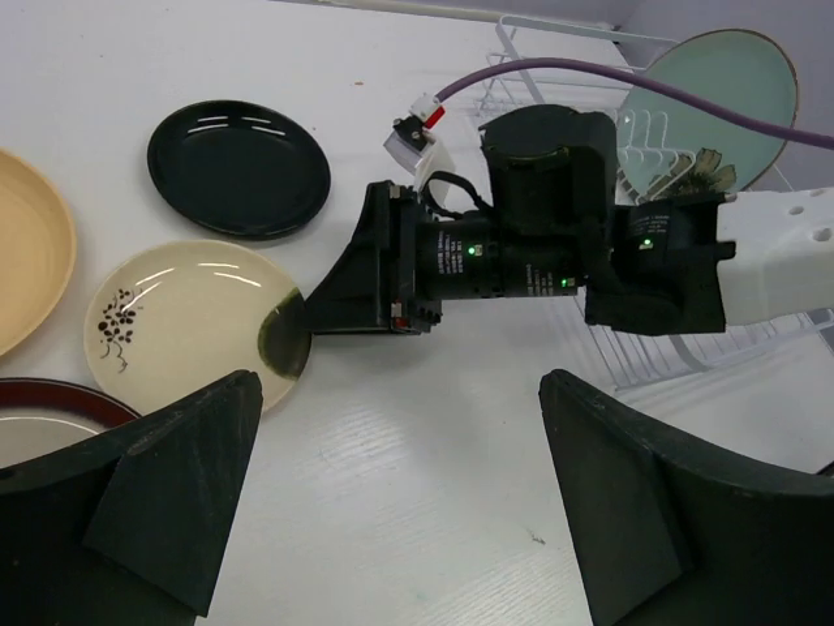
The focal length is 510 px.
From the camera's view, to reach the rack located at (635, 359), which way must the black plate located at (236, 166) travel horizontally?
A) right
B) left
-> A) right
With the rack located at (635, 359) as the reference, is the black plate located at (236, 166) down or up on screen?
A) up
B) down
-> A) up
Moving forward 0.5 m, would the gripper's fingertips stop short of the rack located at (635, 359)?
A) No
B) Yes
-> A) No
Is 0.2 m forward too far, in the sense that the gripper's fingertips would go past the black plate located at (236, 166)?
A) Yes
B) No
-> B) No
